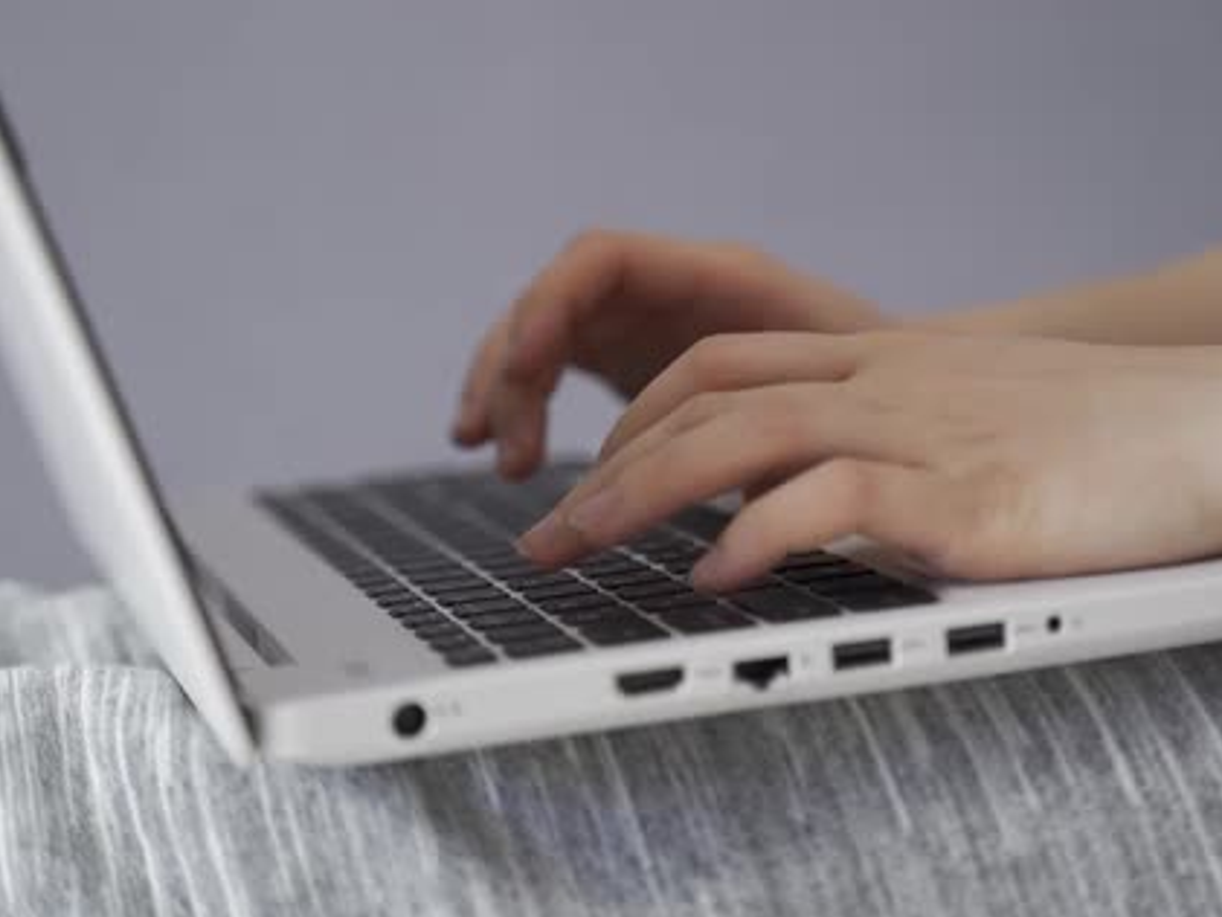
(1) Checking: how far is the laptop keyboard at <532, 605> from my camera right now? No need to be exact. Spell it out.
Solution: Sixty-six centimetres.
